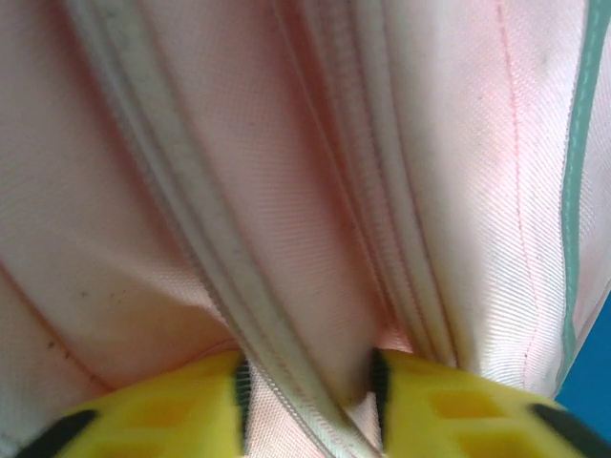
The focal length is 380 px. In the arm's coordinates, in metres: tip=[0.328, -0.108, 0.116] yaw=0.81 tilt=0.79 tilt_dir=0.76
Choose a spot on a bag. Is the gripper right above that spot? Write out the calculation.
Bag: at (306, 185)
Going straight down, the gripper lands at: (312, 368)
Offset right in the image ≈ 0.010 m
Offset up in the image ≈ 0.043 m
Image right, in the arm's axes = (cos(yaw), sin(yaw)) = (cos(0.81), sin(0.81)) = (0.689, 0.724)
Image up, in the arm's axes = (-sin(yaw), cos(yaw)) = (-0.724, 0.689)
Move = offset right · image right + offset up · image up = 0.010 · (0.689, 0.724) + 0.043 · (-0.724, 0.689) = (-0.024, 0.037) m
Goal = tip + move = (0.328, -0.108) + (-0.024, 0.037) = (0.304, -0.071) m
Distance to move = √((-0.024)² + 0.037²) = 0.044 m
Lined up (within 0.02 m)? 0.044 ≥ 0.02, so no
